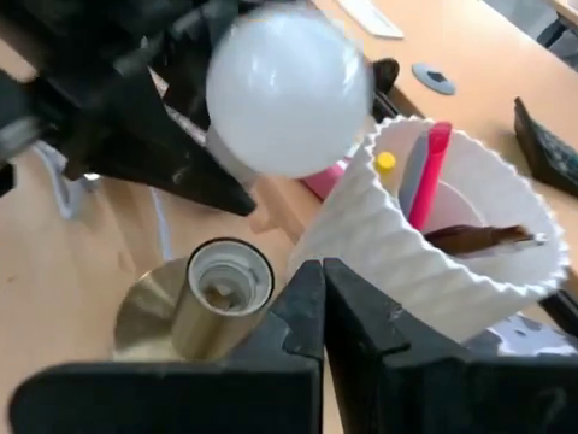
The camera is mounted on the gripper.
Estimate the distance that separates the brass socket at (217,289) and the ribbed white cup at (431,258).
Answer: approx. 0.095 meters
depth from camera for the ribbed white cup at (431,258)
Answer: approx. 0.160 meters
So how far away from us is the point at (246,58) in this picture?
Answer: approx. 0.128 meters
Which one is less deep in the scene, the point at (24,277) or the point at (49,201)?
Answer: the point at (24,277)
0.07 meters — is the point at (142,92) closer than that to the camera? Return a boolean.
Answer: false
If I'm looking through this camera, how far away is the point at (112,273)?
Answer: approx. 0.230 meters
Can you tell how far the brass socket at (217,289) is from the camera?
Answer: approx. 0.180 meters
